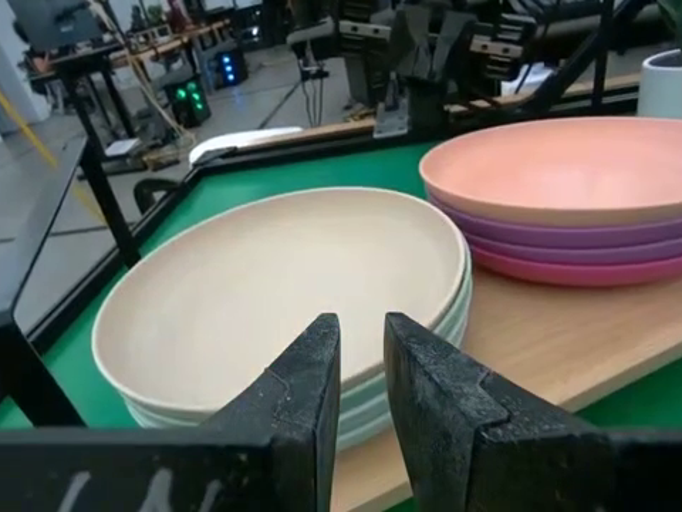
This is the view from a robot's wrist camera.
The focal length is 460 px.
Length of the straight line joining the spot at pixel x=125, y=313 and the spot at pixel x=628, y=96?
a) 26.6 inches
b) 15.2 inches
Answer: a) 26.6 inches
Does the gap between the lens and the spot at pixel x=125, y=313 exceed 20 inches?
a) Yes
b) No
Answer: b) No
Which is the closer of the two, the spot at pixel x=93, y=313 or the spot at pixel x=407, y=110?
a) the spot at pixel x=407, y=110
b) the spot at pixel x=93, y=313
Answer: b) the spot at pixel x=93, y=313
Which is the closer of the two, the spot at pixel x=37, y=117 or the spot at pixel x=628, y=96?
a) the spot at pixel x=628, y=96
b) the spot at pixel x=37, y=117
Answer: a) the spot at pixel x=628, y=96
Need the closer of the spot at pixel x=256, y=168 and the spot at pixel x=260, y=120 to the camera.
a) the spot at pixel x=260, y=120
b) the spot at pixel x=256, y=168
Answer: b) the spot at pixel x=256, y=168
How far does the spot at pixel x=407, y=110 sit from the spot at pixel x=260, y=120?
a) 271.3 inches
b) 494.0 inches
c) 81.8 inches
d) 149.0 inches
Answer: d) 149.0 inches
